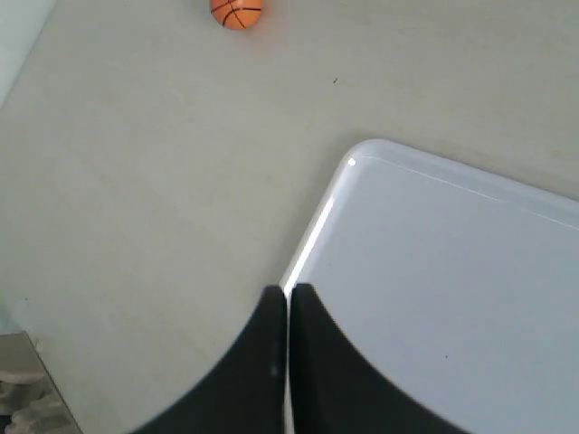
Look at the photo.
The picture puts the spot at pixel (106, 106) at a depth of 0.65 metres.
The real-world distance between the spot at pixel (91, 64) and the spot at pixel (502, 221) is approximately 0.65 metres.
Looking through the camera, the spot at pixel (502, 221) is about 0.31 metres away.
Measured from the camera, the spot at pixel (306, 231) is 0.39 metres away.
The distance from the camera to the spot at pixel (91, 64) exceeds that to the spot at pixel (204, 416) by 0.65 metres.
The camera is separated from the spot at pixel (450, 194) by 0.34 metres.
